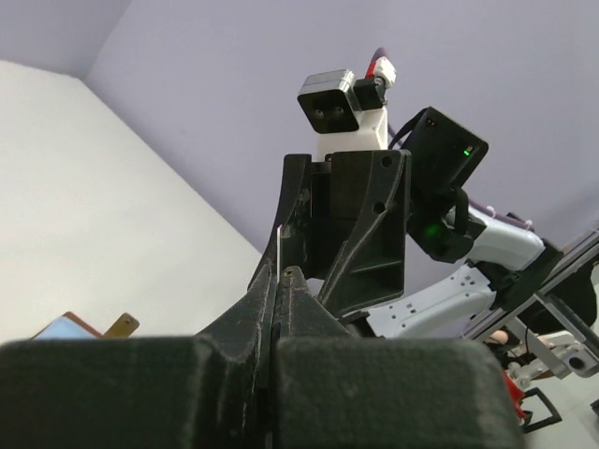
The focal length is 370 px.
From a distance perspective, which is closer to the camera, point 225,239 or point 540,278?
point 540,278

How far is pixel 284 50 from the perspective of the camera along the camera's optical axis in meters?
0.759

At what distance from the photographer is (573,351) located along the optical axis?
28.98 inches

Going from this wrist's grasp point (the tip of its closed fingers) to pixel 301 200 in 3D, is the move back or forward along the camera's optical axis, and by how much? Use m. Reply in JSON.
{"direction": "forward", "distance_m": 0.129}

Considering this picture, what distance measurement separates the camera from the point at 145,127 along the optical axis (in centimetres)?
84.6

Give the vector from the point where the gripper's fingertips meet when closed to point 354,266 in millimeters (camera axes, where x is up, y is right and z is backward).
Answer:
(-4, 39, -79)

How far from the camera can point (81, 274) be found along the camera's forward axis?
1.422 feet

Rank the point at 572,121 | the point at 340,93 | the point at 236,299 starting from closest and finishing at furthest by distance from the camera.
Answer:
the point at 340,93 < the point at 236,299 < the point at 572,121

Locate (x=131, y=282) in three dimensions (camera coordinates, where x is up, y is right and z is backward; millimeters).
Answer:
(-71, -225, -481)

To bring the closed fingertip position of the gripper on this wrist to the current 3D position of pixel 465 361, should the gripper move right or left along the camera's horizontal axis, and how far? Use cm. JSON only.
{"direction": "right", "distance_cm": 2.1}

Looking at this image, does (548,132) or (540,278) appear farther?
(548,132)

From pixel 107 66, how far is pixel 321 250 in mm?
810

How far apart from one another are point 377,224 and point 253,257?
0.586 m

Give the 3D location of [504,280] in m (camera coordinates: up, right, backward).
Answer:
(-0.074, 0.294, -0.527)

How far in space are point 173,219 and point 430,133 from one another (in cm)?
50.8

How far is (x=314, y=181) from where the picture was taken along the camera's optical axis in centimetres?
29.3

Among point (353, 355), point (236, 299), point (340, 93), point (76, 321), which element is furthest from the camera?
point (236, 299)

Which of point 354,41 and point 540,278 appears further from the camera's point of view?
point 354,41

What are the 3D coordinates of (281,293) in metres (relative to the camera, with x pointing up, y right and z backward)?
(-0.019, -0.006, -0.110)

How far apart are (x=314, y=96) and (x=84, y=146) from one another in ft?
1.784

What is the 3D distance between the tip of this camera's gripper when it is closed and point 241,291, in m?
0.529

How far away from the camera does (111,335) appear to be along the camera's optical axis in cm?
38.9

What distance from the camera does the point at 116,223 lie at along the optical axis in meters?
0.550

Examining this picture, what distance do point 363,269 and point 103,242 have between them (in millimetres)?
409

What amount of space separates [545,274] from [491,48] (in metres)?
0.451

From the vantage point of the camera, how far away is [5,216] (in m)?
0.417

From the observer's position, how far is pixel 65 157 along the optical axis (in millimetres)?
582
